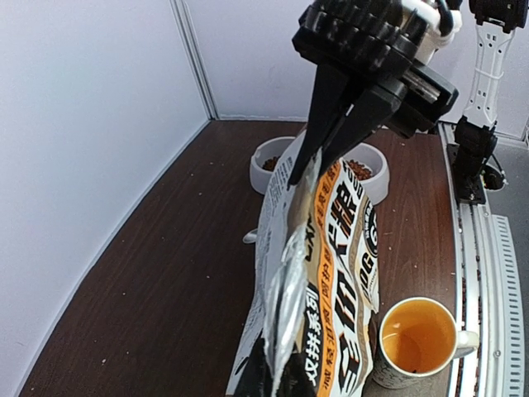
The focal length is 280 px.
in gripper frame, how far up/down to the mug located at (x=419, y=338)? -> 202 mm down
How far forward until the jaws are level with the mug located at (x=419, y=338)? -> 148 mm
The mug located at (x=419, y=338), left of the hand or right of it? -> Right
